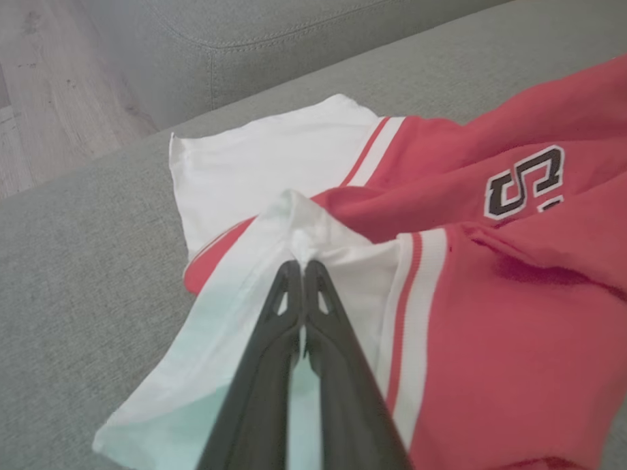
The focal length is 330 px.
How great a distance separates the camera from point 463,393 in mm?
113

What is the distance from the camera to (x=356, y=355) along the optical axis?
0.235ft

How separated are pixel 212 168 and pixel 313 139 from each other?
6.7 centimetres

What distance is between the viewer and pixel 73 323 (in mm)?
154

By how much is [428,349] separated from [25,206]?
24.6cm

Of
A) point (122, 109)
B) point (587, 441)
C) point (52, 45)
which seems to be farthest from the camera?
point (52, 45)

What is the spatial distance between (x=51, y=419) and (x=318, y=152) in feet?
0.629

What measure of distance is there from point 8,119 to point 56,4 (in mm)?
523

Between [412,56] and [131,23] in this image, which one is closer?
[412,56]

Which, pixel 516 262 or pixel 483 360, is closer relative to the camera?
pixel 483 360

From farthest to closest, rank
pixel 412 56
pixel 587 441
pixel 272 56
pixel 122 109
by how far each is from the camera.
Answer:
1. pixel 122 109
2. pixel 272 56
3. pixel 412 56
4. pixel 587 441

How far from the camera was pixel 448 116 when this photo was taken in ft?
0.761

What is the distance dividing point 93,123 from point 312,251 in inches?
33.44

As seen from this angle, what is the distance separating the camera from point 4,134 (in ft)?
2.353

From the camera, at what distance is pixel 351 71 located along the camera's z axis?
275mm

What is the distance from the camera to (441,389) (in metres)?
0.114

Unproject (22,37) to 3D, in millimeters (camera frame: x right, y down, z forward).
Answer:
(-834, -570, 902)

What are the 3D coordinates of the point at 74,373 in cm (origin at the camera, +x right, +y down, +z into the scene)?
(-10.9, 6.3, 14.3)

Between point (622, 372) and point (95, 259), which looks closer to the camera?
point (622, 372)

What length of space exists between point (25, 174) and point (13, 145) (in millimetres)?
102

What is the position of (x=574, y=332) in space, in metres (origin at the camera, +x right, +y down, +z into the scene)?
(0.100, 0.037, 0.125)

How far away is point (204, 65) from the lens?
0.356 meters

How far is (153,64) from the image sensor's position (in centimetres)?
40.3
